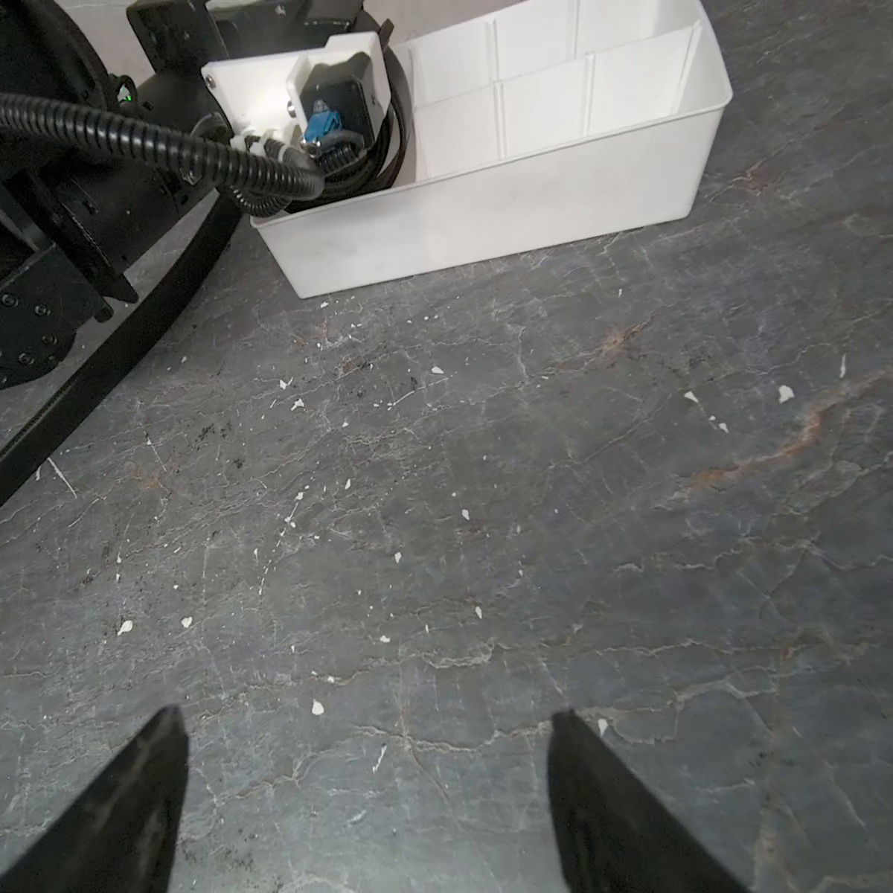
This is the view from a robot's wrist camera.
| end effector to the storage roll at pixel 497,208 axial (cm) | 32 |
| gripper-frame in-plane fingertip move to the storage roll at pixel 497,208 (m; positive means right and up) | [+0.08, +0.07] |
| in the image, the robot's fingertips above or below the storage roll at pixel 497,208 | below |
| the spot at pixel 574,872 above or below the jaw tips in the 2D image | below |
